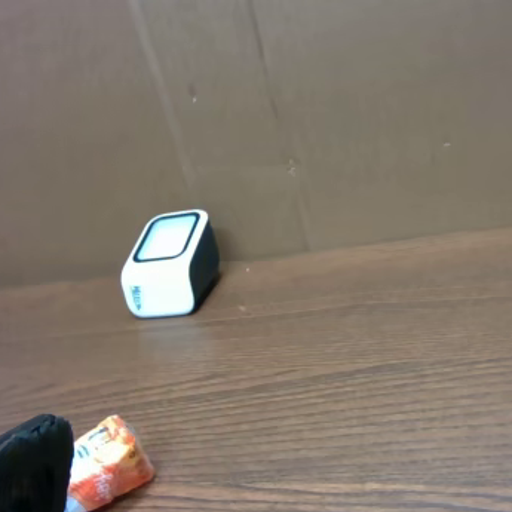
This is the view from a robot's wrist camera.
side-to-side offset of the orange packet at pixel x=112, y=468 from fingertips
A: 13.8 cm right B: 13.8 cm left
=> B
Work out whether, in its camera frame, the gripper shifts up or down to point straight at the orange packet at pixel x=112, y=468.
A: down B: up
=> A
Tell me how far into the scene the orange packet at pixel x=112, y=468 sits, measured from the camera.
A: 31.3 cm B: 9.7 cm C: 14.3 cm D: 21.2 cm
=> A
